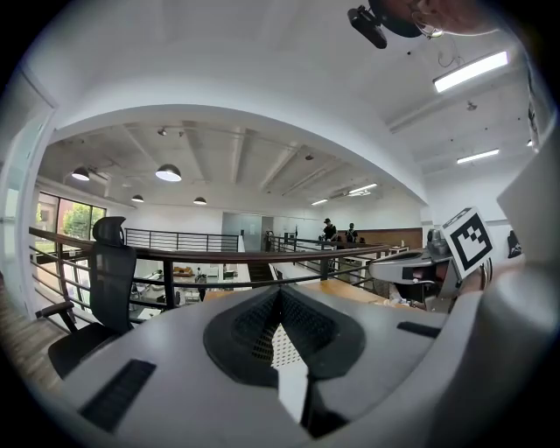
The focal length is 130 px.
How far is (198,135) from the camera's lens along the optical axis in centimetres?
297.1

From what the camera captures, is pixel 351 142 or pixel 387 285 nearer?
pixel 387 285

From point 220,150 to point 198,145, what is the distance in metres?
0.708

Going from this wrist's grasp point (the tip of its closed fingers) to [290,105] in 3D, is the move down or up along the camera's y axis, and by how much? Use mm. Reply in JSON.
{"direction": "up", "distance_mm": 1258}

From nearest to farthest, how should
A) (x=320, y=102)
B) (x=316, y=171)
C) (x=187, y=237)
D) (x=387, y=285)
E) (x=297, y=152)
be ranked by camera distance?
(x=387, y=285) < (x=320, y=102) < (x=297, y=152) < (x=316, y=171) < (x=187, y=237)

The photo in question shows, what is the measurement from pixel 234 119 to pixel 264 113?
27.7 cm

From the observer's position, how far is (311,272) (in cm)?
348.1

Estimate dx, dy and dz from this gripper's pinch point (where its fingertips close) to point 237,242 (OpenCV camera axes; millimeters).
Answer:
(-2024, 946, 6049)

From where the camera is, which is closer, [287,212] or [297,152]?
[297,152]

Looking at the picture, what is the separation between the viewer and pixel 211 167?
15.409 ft

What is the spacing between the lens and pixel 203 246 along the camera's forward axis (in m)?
5.691

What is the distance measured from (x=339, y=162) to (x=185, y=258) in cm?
442.2

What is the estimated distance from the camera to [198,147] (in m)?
3.475

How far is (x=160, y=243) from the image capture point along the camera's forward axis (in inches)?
189.55

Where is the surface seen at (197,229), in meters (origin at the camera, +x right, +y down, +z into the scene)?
(-3.837, 0.354, 5.595)

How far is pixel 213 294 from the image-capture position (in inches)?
26.77

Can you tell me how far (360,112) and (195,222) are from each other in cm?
685.5

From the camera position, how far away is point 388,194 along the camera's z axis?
13.911 ft

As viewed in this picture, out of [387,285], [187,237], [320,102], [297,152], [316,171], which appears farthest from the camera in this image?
[187,237]

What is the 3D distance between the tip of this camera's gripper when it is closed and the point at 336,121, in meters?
1.941

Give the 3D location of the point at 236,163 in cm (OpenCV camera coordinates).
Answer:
(-152.8, -211.8, 437.9)

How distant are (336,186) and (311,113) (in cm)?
451.3

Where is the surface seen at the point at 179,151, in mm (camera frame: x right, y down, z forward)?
(-3165, -2243, 3317)

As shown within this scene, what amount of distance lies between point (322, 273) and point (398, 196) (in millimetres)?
5151

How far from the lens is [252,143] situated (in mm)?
3553

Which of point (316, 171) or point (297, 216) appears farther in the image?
point (297, 216)

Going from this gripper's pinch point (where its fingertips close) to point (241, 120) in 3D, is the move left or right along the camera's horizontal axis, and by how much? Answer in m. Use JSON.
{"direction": "left", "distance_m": 0.341}
